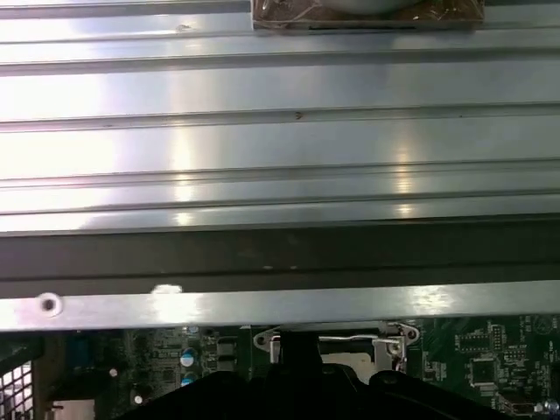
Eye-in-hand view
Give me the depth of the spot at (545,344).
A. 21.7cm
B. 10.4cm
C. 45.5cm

A

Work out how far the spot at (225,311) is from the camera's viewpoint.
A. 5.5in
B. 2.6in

B

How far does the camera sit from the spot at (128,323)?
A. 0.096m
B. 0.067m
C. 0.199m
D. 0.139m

B

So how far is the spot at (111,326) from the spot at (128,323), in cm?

0.3cm

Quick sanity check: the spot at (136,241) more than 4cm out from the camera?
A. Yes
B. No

A

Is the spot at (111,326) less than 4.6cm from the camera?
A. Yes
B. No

B

